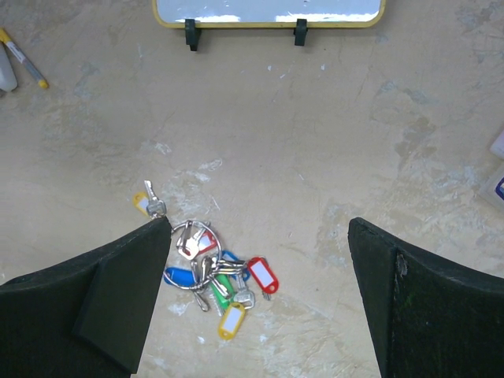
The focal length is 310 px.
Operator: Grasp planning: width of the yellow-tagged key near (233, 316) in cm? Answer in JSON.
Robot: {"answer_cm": 2.3}
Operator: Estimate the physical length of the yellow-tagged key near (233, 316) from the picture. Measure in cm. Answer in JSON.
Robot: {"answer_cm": 4.7}
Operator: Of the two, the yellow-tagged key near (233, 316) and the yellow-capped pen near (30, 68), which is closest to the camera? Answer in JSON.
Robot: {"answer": "yellow-tagged key"}
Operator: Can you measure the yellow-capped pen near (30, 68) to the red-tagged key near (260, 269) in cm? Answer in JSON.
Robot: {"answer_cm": 45.6}
